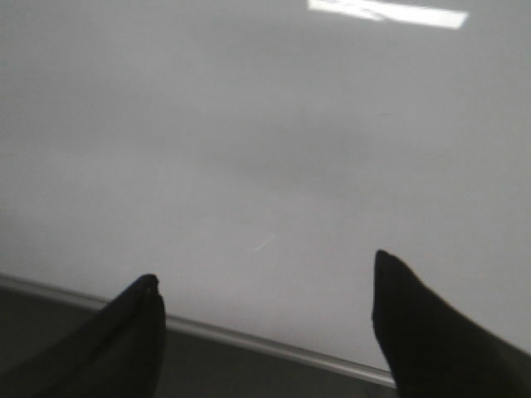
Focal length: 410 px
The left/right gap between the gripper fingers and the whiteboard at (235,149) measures 28 millimetres left.
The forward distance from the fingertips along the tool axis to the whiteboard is 233 millimetres.
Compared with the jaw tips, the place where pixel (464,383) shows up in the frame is lower.
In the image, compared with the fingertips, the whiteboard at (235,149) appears higher.
